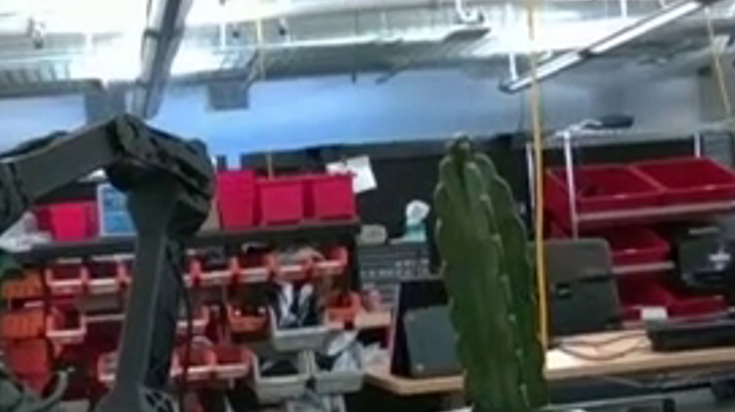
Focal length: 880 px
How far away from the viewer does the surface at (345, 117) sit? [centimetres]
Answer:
It's roughly 518.6 cm from the lens.
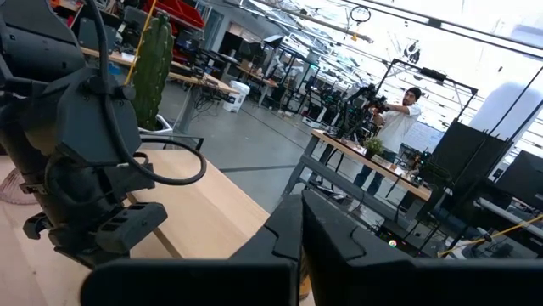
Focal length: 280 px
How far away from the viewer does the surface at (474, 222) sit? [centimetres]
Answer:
It's roughly 259.6 cm from the lens.
